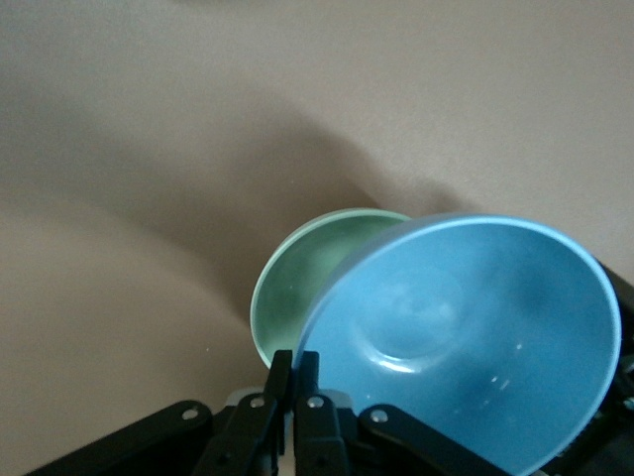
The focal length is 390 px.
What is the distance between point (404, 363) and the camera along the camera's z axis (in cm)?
20.1

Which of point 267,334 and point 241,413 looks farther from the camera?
point 267,334

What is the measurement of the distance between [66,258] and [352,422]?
0.234 meters

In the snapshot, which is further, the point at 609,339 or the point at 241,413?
the point at 609,339

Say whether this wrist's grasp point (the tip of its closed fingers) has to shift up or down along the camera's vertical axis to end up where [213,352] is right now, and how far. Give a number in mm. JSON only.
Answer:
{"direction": "down", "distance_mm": 23}

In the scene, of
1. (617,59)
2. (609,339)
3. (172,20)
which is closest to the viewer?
(609,339)

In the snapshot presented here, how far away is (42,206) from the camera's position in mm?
244

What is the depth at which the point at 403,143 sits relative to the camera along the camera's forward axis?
0.260 meters

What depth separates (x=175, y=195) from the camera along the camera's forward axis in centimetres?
25.2

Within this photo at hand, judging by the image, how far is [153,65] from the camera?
22.5cm

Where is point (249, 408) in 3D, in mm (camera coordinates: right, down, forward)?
(-21, 50, 115)

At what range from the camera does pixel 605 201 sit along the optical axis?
0.296m

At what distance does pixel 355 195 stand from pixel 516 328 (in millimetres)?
133

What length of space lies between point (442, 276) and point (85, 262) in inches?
9.09

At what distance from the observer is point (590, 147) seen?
0.279m

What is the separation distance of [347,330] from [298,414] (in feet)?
0.264

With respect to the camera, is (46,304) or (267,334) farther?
(46,304)

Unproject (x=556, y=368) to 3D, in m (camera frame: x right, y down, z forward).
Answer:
(0.103, 0.055, 0.165)

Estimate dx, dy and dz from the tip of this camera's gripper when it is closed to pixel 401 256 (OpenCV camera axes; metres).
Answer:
(0.048, -0.056, 0.011)

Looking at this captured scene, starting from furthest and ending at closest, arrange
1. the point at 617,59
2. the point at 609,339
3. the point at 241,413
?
1. the point at 617,59
2. the point at 609,339
3. the point at 241,413

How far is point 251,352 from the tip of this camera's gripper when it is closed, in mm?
145

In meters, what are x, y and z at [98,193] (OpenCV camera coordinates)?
(-0.143, -0.031, 0.246)

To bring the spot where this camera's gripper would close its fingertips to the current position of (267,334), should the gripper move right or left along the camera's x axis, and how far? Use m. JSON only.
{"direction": "left", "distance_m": 0.022}

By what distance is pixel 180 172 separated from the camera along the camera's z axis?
0.248 m

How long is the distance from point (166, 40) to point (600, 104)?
11.49 inches

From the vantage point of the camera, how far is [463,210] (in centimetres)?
28.3

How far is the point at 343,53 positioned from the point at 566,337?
7.72 inches
